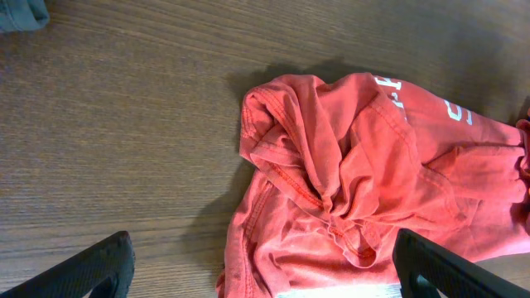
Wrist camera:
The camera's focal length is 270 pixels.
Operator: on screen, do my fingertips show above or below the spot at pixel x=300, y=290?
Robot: above
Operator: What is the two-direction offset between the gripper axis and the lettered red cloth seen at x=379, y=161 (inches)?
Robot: right: 4.0 inches and down: 1.6 inches
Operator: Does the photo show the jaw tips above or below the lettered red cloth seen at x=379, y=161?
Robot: below
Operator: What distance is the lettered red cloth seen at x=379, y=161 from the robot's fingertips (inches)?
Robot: 6.9 inches
